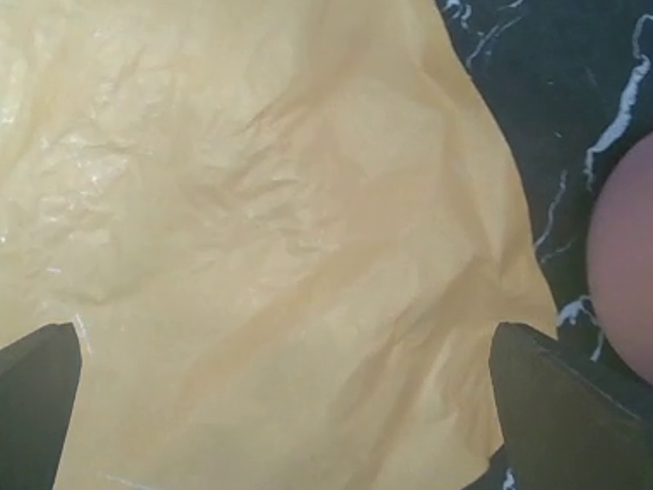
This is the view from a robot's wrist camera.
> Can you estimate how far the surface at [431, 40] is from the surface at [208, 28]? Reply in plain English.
The actual distance between the surface at [208, 28] and the surface at [431, 40] is close to 0.089 meters.
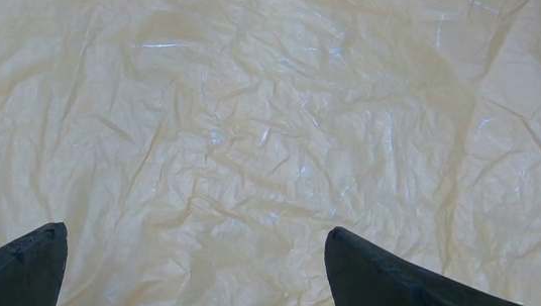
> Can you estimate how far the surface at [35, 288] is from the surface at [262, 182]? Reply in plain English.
The actual distance between the surface at [262, 182] and the surface at [35, 288] is close to 0.244 meters.
